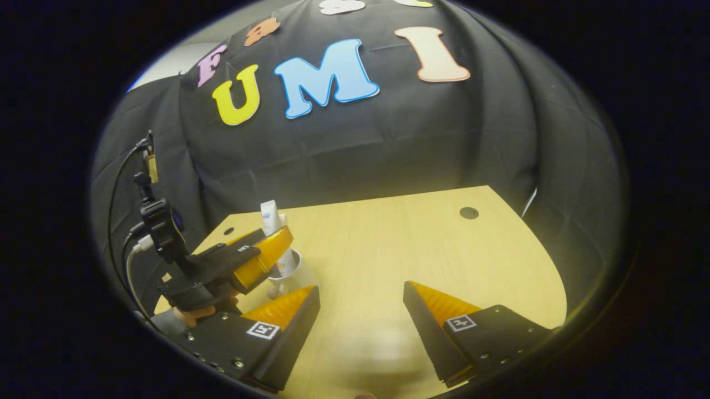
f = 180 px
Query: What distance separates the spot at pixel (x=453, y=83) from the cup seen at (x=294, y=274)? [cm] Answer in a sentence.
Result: The straight-line distance between the spot at pixel (x=453, y=83) and the cup seen at (x=294, y=274) is 68.5 cm.
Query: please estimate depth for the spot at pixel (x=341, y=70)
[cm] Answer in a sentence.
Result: The distance from the camera to the spot at pixel (x=341, y=70) is 43.5 cm.
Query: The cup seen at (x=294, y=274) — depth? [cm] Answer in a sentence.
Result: The cup seen at (x=294, y=274) has a depth from the camera of 24.4 cm.
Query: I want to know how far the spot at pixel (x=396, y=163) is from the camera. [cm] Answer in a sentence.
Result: The scene depth at the spot at pixel (x=396, y=163) is 56.7 cm.
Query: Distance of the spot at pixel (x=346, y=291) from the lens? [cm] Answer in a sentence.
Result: Relative to the camera, the spot at pixel (x=346, y=291) sits at a depth of 29.5 cm.
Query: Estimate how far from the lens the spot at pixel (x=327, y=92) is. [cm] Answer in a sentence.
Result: The spot at pixel (x=327, y=92) sits 49.8 cm from the camera.
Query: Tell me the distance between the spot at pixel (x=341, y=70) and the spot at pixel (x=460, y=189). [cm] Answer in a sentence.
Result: The direct distance between the spot at pixel (x=341, y=70) and the spot at pixel (x=460, y=189) works out to 60.8 cm.
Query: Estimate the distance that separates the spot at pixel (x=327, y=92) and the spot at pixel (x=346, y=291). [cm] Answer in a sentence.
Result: Between the spot at pixel (x=327, y=92) and the spot at pixel (x=346, y=291), the distance is 65.6 cm.
